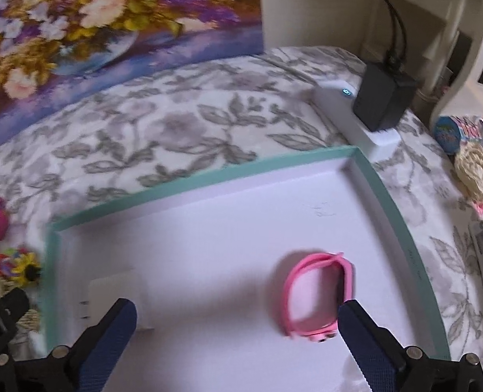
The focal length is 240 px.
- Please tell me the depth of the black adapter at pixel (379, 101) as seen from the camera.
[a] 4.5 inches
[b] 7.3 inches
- [b]
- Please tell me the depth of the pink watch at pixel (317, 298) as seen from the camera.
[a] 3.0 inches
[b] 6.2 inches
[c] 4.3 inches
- [b]
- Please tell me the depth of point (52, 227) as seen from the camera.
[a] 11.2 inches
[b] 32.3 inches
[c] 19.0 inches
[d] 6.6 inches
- [d]
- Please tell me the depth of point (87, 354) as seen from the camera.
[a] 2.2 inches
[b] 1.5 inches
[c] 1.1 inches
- [a]
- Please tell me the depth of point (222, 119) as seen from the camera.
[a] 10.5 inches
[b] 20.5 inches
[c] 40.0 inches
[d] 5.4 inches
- [a]
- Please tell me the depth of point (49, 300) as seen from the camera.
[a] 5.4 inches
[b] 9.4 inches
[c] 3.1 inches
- [a]
